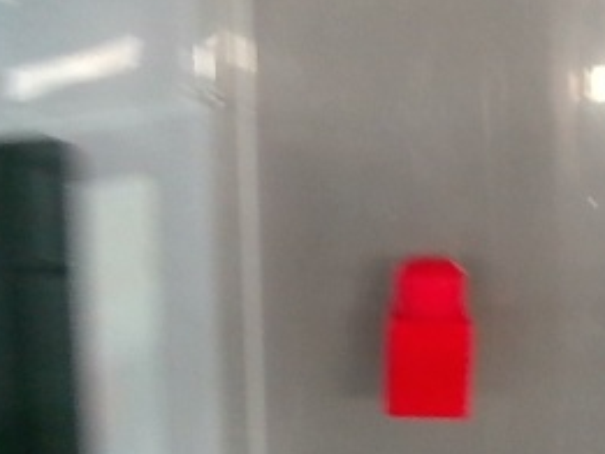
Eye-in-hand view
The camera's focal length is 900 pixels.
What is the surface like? It is a smooth, slightly shiny grey surface.
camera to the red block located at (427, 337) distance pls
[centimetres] about 33 cm
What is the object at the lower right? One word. Block
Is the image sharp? No, the image is blurry, with some bright reflections.
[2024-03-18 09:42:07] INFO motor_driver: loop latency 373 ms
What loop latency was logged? 373 ms
